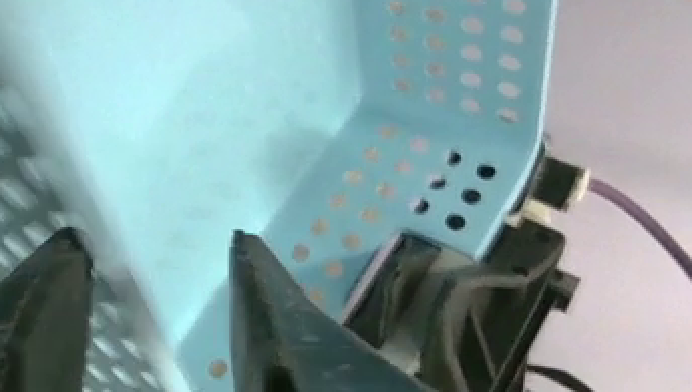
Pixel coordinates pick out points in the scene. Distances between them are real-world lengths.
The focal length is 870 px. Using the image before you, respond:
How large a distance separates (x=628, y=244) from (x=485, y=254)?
21.91 inches

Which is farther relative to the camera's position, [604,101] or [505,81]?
[604,101]

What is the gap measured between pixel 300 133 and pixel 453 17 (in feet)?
0.24

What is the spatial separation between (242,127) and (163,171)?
1.77 inches

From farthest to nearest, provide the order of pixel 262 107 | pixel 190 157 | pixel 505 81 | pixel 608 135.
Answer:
pixel 608 135
pixel 505 81
pixel 262 107
pixel 190 157

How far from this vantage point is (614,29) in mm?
922

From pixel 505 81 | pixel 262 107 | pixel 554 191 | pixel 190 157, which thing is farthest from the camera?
pixel 554 191

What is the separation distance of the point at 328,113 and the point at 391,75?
1.23 inches

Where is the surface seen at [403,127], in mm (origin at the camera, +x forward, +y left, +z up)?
(380, -23, 30)

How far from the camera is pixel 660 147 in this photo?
0.89 meters

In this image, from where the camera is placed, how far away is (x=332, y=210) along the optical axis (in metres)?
0.35

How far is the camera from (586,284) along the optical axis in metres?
0.88

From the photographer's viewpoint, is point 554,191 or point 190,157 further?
point 554,191

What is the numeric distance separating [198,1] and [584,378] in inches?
27.40

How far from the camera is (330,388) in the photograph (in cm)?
8.3

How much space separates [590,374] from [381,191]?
22.43 inches

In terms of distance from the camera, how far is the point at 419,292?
0.32 m

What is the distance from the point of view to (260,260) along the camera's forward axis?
125mm

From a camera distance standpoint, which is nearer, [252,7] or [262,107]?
[252,7]

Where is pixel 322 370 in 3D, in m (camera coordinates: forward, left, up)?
(0.088, 0.003, -0.017)

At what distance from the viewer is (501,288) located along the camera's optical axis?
35.1 centimetres

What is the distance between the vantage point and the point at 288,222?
1.128 feet

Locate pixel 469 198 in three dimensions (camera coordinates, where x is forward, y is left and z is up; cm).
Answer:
(36.2, -4.8, 0.0)
